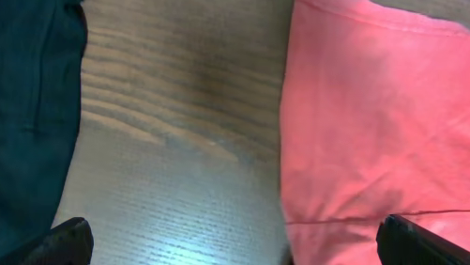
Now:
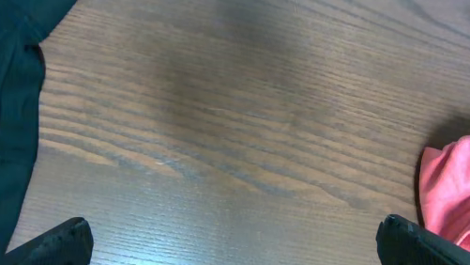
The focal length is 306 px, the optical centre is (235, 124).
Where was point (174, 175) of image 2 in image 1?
[227, 157]
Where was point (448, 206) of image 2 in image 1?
out of view
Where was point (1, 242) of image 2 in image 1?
[43, 223]
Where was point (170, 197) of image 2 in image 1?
[222, 183]
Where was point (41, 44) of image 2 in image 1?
[83, 4]
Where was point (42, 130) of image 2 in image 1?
[85, 101]
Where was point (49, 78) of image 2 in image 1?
[91, 42]
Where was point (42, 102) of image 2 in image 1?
[84, 70]
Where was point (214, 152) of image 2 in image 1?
[275, 133]
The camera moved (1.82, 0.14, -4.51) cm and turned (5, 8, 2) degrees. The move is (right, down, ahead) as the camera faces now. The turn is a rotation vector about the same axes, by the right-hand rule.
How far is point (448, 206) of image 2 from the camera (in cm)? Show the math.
Same point in image 1: out of view, so can't triangulate
Depth by eye ≈ 28.2 cm
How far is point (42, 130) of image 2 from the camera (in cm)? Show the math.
Same point in image 1: (85, 101)
Lens distortion: small
With the camera's turn undone = (85, 101) rotated by (-5, -8, -2) degrees = (28, 133)
Shift in x = 28 - 42 = -14 px
Pixels from centre = 28 - 235 = -207 px
Depth = (focal length × move right - pixels from centre × move ahead) / shift = (306 × 1.82 - (-207) × (-4.51)) / (-14) = (556.92 - 933.57) / (-14) = -376.65 / (-14) = 26.9 cm
